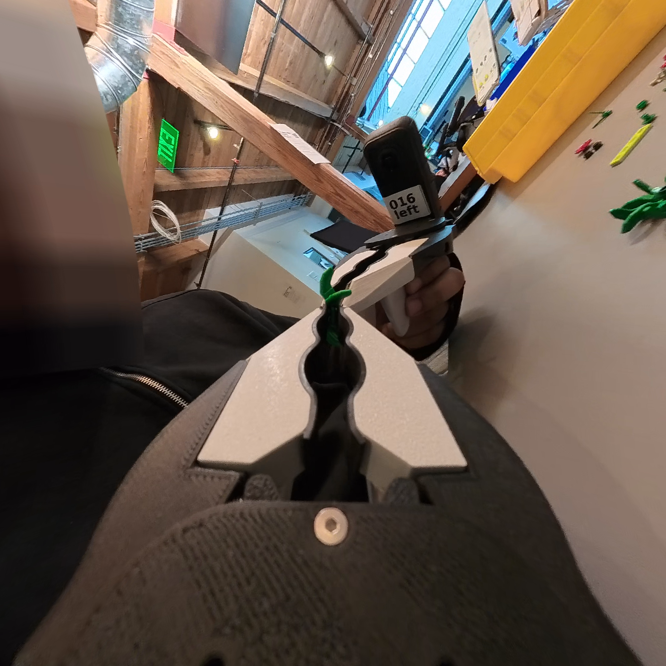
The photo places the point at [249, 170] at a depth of 4588 millimetres.
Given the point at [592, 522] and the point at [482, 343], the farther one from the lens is the point at [482, 343].
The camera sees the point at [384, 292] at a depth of 173 millimetres.
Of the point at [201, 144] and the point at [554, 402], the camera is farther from the point at [201, 144].
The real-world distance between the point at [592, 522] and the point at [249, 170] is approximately 5461 millimetres.
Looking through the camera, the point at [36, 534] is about 162 millimetres away.
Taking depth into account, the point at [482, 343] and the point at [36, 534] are 313 millimetres apart.
